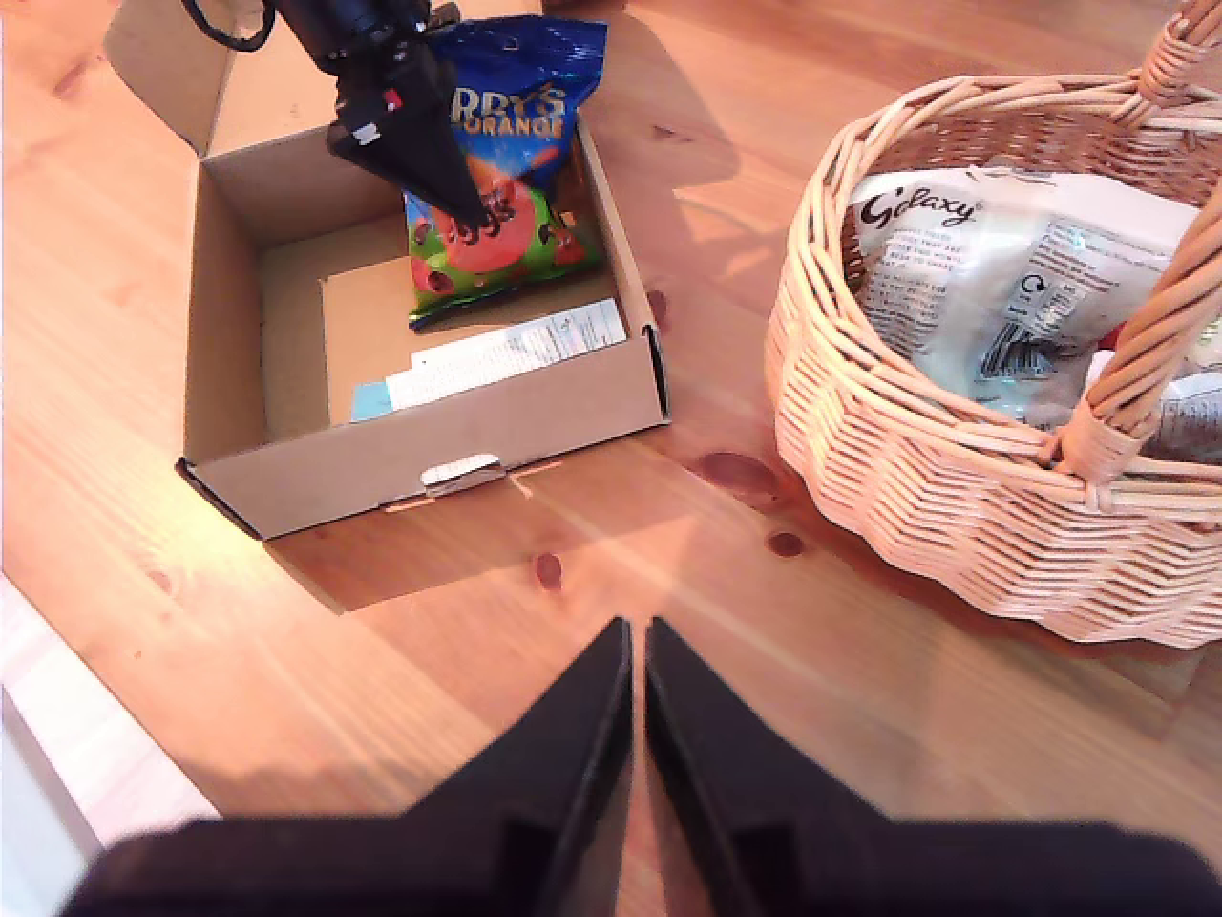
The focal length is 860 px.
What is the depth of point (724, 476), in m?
0.385
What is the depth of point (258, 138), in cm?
45.6
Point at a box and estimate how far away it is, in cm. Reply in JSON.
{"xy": [298, 243], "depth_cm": 50.3}
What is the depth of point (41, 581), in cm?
39.9
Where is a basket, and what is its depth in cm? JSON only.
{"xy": [1072, 533], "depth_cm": 24.2}
